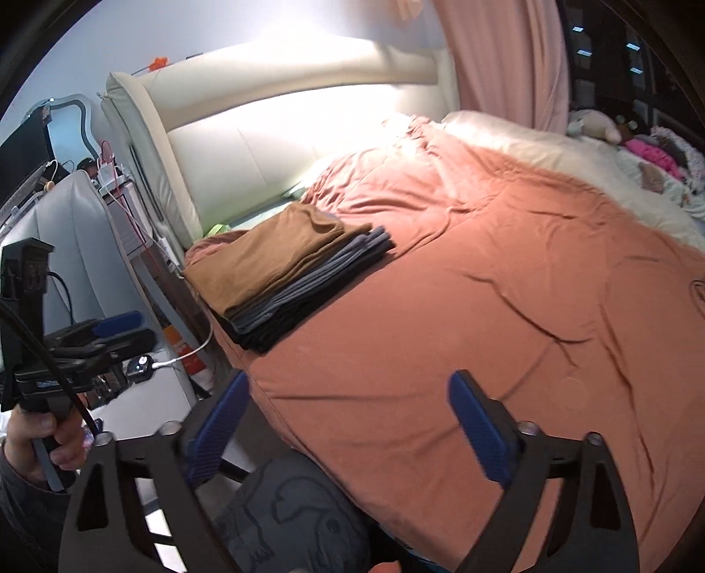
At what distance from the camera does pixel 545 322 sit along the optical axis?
31.1 cm

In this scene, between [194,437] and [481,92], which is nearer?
[194,437]

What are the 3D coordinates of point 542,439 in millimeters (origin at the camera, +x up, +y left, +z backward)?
(-43, -58, -62)

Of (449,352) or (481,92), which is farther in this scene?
(481,92)

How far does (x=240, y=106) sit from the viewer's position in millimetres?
851

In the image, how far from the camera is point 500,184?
2.421ft

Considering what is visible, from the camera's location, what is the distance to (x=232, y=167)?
0.914 metres

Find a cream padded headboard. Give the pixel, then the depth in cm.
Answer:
(287, 132), 101.5 cm

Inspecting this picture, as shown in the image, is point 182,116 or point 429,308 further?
point 182,116

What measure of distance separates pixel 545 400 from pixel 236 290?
484 mm

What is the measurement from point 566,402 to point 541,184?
0.756 meters

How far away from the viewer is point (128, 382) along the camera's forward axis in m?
0.464

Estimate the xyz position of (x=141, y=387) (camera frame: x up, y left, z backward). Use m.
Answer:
(-0.199, 0.470, -0.467)

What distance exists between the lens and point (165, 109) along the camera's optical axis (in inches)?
25.99

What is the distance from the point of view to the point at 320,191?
2.564ft

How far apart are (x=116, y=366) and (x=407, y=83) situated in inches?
76.40

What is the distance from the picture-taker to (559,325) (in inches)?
11.82

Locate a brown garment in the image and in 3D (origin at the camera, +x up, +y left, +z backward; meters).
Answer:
(273,260), at (0.073, 0.153, -0.529)

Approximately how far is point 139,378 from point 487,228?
0.840 m
